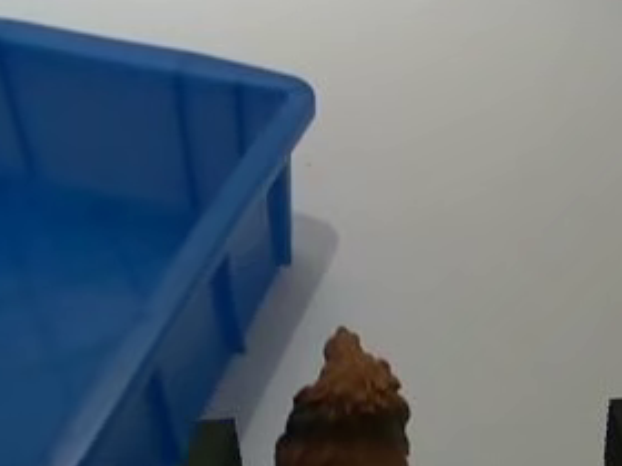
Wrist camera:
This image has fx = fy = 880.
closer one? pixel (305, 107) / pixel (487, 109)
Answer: Pixel (305, 107)
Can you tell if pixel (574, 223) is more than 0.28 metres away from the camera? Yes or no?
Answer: Yes
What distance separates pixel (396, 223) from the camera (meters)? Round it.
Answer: 0.36 metres
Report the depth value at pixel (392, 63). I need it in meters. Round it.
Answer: 0.45 metres
